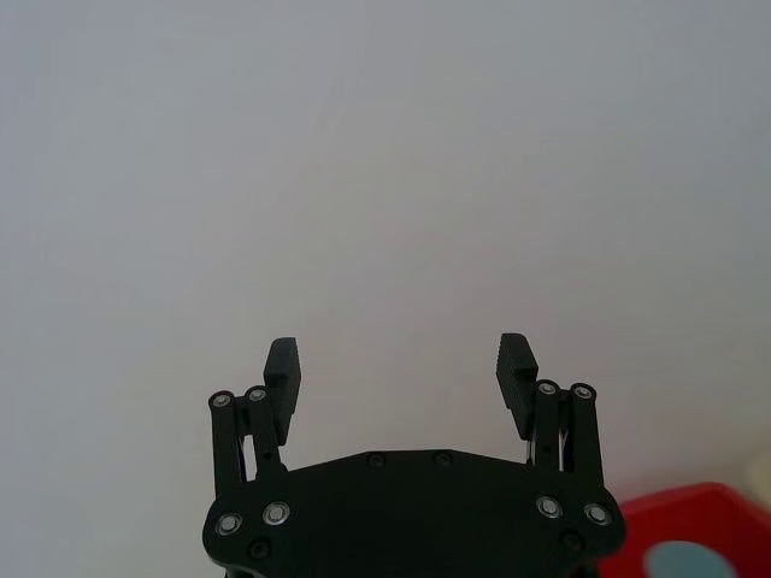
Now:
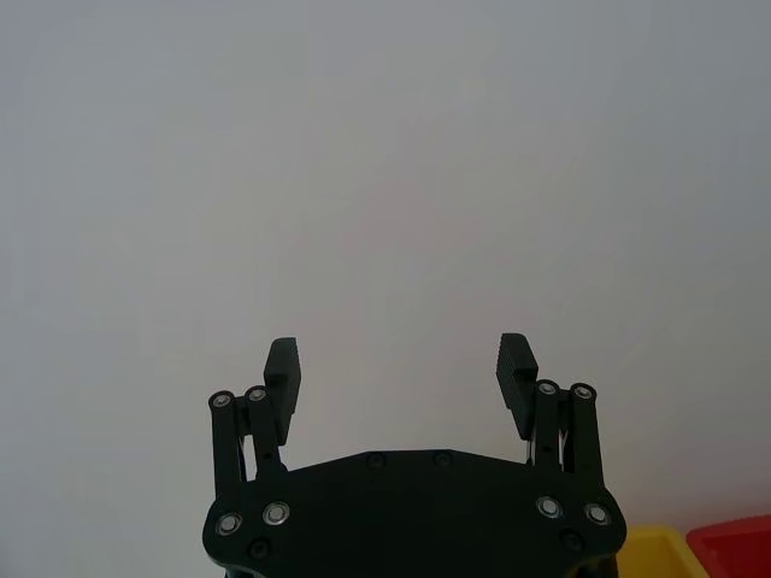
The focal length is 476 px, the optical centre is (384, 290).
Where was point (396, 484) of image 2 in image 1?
on the gripper
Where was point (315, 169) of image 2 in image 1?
[128, 178]
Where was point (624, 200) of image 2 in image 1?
[455, 220]
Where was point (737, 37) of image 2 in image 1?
[546, 75]
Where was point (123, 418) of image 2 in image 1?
out of view
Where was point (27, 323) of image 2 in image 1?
out of view
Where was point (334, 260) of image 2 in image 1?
[154, 279]
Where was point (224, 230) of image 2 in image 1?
[18, 244]
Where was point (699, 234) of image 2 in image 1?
[524, 254]
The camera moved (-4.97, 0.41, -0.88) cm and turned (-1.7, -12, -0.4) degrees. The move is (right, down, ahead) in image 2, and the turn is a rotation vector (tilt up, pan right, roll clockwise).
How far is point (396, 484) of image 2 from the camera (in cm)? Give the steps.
Match in image 1: it moves with the camera, so can't triangulate
Depth by eye ≈ 11.0 cm
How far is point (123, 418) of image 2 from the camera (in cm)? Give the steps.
Match in image 1: out of view, so can't triangulate
Depth by eye ≈ 39.8 cm
